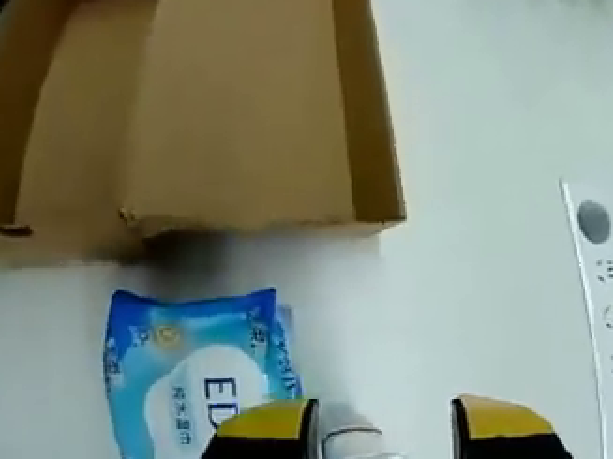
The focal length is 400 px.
Give a pixel on the blue wipes pack, and its distance along the optical axis in centimeters. <199, 384>, 20 centimetres
Could you estimate how far the surface at <150, 162> is from the camera? No need to be exact. The range from the camera to the surface at <150, 162> is 19 centimetres.
the surface at <430, 225> or the surface at <237, 167> nearer to camera In the depth comparison of the surface at <430, 225> and the surface at <237, 167>, the closer one is the surface at <237, 167>.
